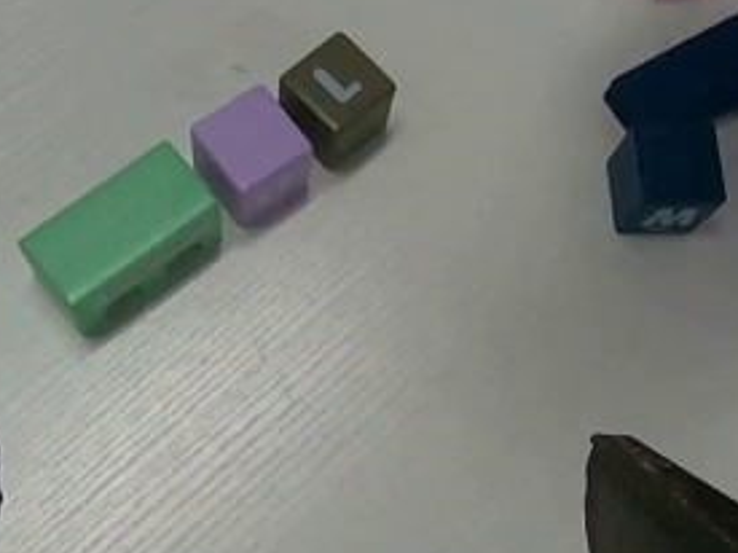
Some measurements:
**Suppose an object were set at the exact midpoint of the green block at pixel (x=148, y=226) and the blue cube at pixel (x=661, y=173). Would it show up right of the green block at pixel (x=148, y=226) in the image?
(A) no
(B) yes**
(B) yes

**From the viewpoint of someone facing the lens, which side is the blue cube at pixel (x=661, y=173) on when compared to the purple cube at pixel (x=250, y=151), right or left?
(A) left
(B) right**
(A) left

